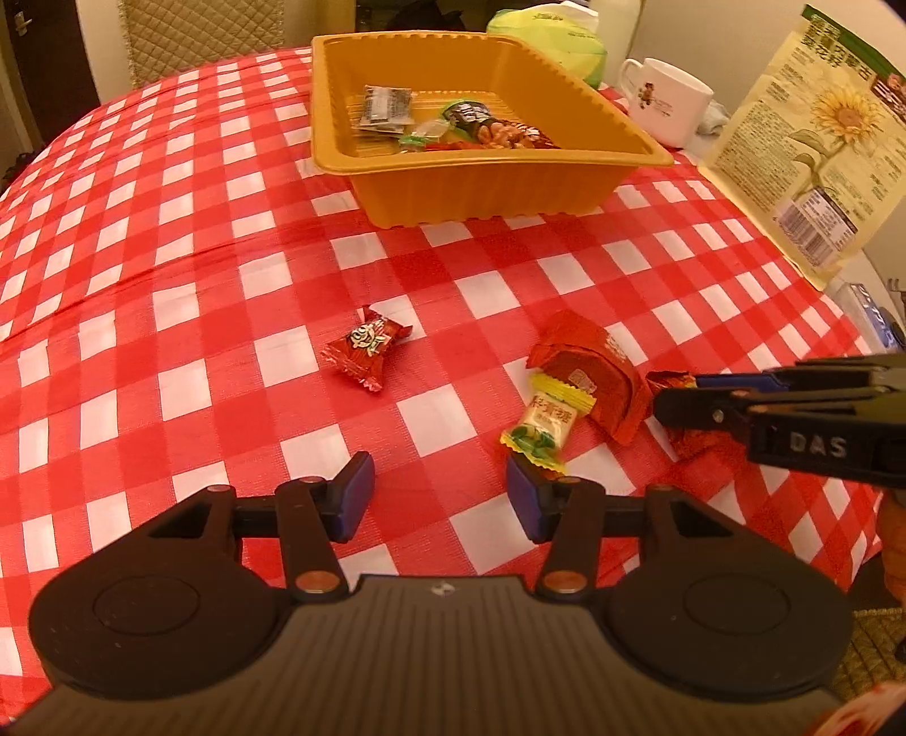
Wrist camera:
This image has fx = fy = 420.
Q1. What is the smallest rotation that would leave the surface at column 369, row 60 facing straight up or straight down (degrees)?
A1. 75°

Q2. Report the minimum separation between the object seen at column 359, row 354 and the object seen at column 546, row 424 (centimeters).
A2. 6 centimetres

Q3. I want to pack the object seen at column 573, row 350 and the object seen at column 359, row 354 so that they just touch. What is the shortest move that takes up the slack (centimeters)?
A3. 6 centimetres

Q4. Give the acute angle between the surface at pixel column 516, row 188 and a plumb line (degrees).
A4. 16°

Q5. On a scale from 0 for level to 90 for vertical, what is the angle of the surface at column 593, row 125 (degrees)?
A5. 78°

